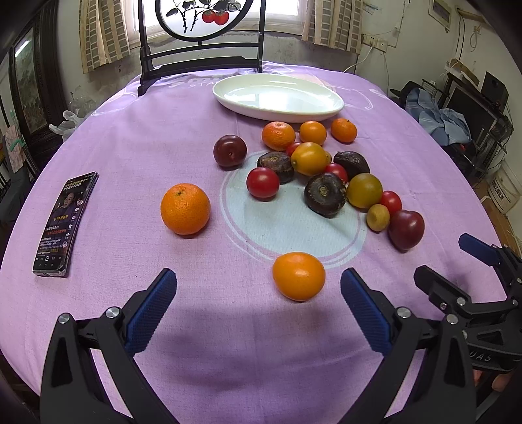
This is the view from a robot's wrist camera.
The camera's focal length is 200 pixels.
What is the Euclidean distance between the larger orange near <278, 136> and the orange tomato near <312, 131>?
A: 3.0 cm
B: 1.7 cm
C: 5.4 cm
C
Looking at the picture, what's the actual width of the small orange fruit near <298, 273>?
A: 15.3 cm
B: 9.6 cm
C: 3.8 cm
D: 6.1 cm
C
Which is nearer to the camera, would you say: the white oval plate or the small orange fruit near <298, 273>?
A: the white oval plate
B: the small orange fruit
B
